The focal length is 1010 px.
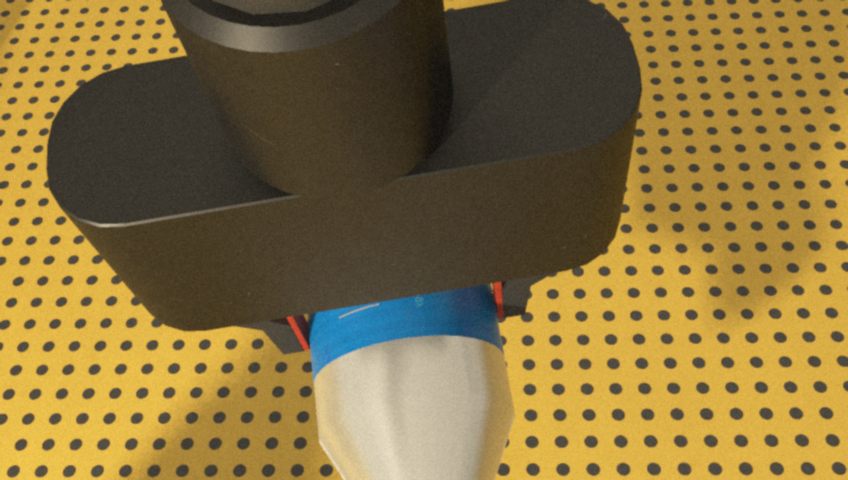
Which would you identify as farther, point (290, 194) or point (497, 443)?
point (497, 443)

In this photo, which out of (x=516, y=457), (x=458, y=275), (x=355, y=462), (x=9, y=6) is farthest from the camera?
(x=9, y=6)

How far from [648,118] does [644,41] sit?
63 mm

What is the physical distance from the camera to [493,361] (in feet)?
1.06

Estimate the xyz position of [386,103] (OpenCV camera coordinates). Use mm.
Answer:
(-7, -26, 195)

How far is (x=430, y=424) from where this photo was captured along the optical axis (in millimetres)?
304

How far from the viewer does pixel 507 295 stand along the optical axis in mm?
328

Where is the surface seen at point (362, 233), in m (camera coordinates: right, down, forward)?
(-0.015, -0.002, 0.242)

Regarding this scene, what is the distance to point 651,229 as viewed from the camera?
524mm

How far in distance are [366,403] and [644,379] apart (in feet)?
0.68

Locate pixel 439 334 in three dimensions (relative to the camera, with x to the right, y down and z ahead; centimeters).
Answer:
(0.5, 2.9, 31.4)

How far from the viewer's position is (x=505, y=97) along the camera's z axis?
0.753 ft

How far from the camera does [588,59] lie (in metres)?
0.23

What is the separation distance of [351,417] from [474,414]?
38 millimetres

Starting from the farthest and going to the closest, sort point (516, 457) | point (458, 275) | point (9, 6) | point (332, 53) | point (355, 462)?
1. point (9, 6)
2. point (516, 457)
3. point (355, 462)
4. point (458, 275)
5. point (332, 53)

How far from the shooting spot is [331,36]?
0.567 ft

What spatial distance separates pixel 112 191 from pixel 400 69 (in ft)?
0.26

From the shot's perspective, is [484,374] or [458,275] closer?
[458,275]

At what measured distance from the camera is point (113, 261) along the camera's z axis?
244 millimetres

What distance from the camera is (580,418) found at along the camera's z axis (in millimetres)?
464

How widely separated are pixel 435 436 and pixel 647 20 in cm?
39.1

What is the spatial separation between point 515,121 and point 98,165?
0.10 m
